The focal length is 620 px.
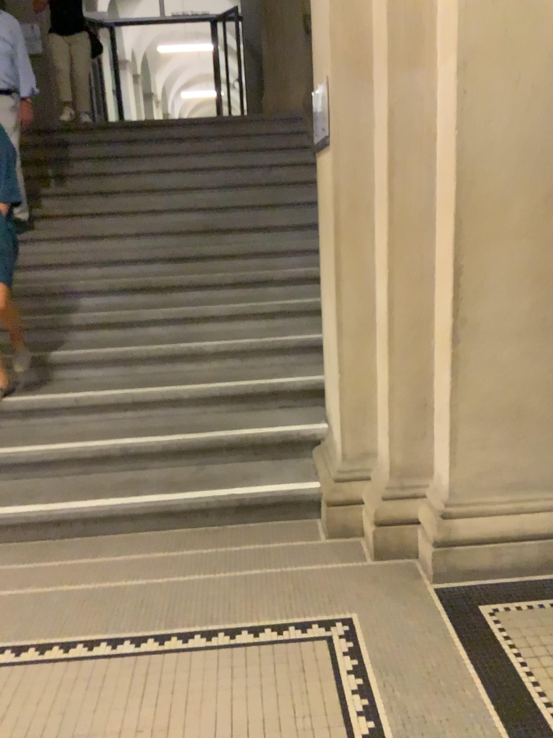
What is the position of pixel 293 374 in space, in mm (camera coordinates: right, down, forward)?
(102, 77, 3422)

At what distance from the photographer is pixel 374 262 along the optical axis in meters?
2.38

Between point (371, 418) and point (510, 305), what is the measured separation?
749mm

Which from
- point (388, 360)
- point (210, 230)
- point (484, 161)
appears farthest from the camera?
point (210, 230)

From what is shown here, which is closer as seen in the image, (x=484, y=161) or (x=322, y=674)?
(x=322, y=674)

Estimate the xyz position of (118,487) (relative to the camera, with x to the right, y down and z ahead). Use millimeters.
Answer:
(-722, 580, 2852)

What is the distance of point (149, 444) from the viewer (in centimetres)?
305

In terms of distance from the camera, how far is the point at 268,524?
2.74 m

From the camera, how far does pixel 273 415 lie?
318 centimetres

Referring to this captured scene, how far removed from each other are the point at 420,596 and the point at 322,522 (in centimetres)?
54

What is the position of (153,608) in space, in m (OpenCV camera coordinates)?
(-0.44, 0.89, 2.23)

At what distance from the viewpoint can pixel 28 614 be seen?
2230mm

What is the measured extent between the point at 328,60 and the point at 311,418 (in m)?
1.64

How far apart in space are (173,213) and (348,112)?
2675 mm

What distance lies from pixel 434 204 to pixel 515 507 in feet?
3.70

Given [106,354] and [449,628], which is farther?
[106,354]

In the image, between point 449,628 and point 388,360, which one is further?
point 388,360

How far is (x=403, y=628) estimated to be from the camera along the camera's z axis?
2059 millimetres

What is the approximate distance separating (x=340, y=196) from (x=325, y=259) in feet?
1.09

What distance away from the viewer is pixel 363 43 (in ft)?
7.21

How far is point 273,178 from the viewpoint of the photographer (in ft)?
16.3

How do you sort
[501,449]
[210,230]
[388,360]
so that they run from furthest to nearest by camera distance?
[210,230] → [388,360] → [501,449]

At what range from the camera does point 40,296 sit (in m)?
4.02
